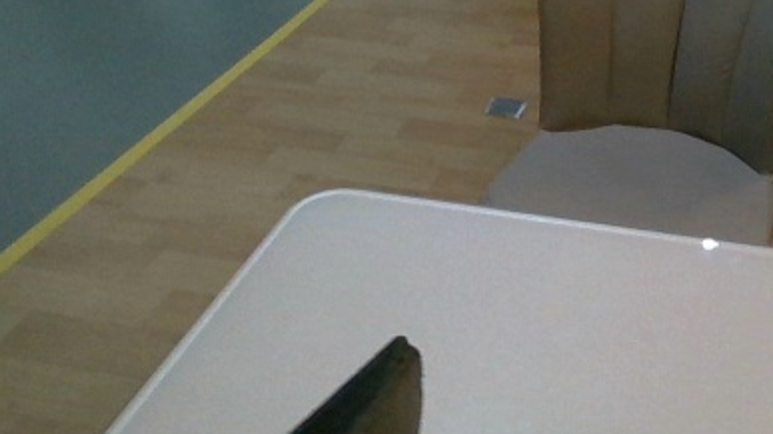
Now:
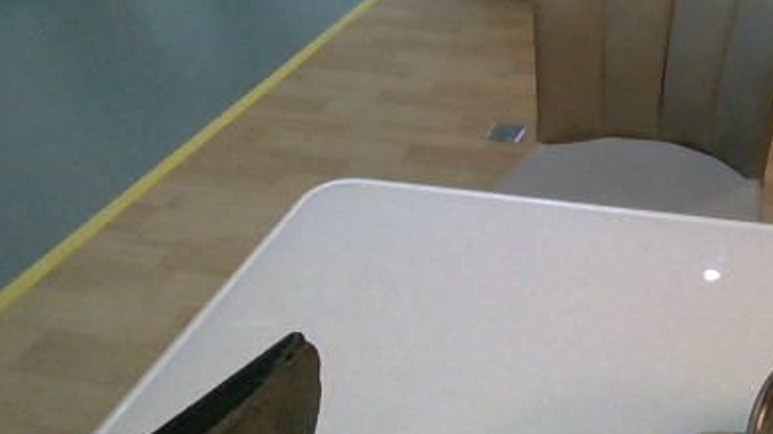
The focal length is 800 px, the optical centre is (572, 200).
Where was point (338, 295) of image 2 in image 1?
[326, 330]
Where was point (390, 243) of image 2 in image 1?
[383, 267]
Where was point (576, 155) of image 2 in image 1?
[580, 143]
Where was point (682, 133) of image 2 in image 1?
[691, 122]
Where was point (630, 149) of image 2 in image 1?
[636, 137]
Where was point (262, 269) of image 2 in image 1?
[243, 297]
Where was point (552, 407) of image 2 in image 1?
out of view
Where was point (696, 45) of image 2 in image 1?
[709, 32]
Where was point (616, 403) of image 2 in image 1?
out of view
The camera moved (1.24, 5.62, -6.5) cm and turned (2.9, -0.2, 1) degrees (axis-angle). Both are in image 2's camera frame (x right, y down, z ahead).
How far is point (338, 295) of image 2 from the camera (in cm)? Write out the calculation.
Match in image 1: (326, 330)
Lens distortion: small
With the camera's turn undone = (326, 330) rotated by (-2.9, 0.2, -1) degrees = (329, 376)
Disparity in y = 376 − 295 = 81 px
Pixels from centre = 376 − 200 = 176 px
Depth = (focal length × move down − pixels from centre × move ahead) ÷ disparity = (800 × 5.62 − 176 × (-6.5)) ÷ 81 = (4496 − (-1144)) ÷ 81 = 5640 ÷ 81 = 69.6 cm
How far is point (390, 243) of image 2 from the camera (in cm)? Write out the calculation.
Match in image 1: (383, 267)
Lens distortion: small
With the camera's turn undone = (383, 267) rotated by (-2.9, 0.2, -1) degrees = (386, 311)
Disparity in y = 311 − 243 = 68 px
Pixels from centre = 311 − 200 = 111 px
Depth = (focal length × move down − pixels from centre × move ahead) ÷ disparity = (800 × 5.62 − 111 × (-6.5)) ÷ 68 = (4496 − (-721.5)) ÷ 68 = 5217.5 ÷ 68 = 76.7 cm
